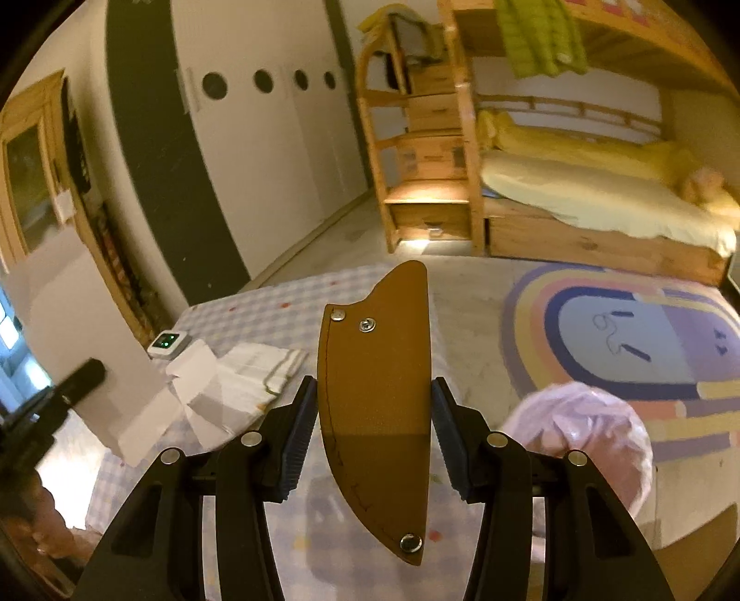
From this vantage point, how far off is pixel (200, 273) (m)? approx. 1.094 m
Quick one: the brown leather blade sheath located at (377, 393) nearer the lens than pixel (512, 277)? yep
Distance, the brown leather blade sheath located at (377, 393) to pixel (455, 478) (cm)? approx. 4.9 cm
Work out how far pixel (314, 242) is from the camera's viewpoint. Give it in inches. approx. 70.5 in
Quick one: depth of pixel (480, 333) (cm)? approx. 87.9 cm
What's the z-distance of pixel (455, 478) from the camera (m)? approx. 0.071 m
